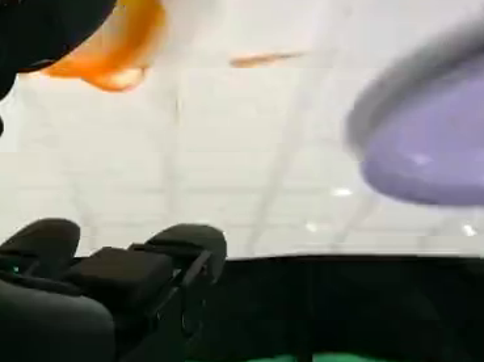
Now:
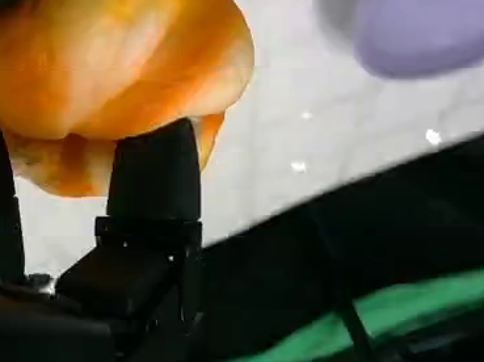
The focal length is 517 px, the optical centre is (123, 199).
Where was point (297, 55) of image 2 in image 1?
[322, 152]
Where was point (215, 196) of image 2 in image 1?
[227, 225]
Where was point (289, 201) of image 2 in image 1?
[287, 251]
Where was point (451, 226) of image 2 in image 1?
[424, 323]
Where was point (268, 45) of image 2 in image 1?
[302, 138]
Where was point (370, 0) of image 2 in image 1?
[383, 138]
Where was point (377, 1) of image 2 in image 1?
[388, 141]
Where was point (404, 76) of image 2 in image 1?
[395, 197]
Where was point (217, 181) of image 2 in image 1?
[232, 215]
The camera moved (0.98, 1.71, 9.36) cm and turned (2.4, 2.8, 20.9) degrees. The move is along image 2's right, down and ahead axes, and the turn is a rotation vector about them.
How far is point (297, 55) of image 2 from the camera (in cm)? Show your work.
In image 1: (322, 152)
Lens distortion: small
With the camera's turn undone = (322, 152) rotated by (-2.4, -2.8, -20.9) degrees = (268, 112)
Disparity in y = 112 - 55 = 57 px
Pixels from centre = 112 - 199 = -87 px
Depth = (focal length · move down - pixels from centre · move ahead) / disparity = (517 · 1.71 - (-87) · 9.36) / 57 = (884.07 - (-814.32)) / 57 = 1698.39 / 57 = 29.8 cm
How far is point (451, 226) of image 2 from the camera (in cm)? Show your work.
In image 1: (424, 323)
Lens distortion: small
With the camera's turn undone = (424, 323) rotated by (-2.4, -2.8, -20.9) degrees = (421, 233)
Disparity in x = 421 - 451 = -30 px
Pixels from centre = 421 - 123 = 298 px
Depth = (focal length · move right - pixels from centre · move ahead) / disparity = (517 · 0.98 - 298 · 9.36) / (-30) = (506.66 - 2789.28) / (-30) = -2282.62 / (-30) = 76.1 cm
